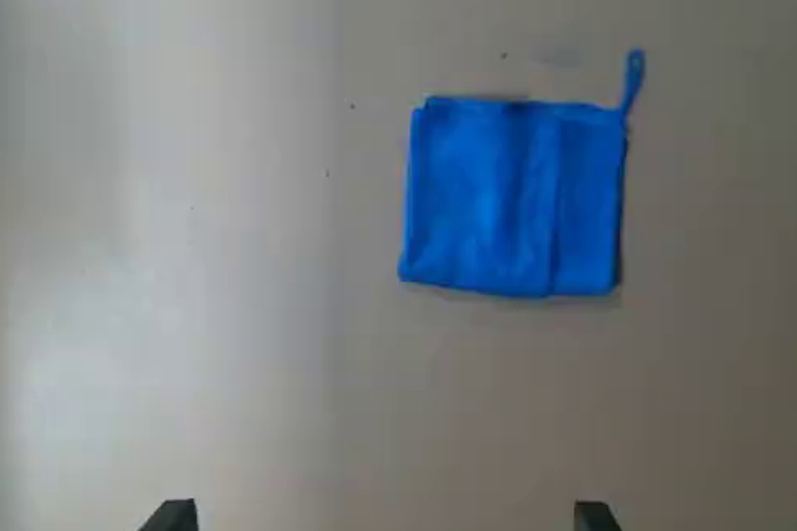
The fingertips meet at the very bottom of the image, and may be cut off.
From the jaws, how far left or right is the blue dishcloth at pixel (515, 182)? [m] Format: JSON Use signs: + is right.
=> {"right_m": 0.078}
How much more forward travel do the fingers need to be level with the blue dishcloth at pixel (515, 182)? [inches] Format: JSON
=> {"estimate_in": 14.0}
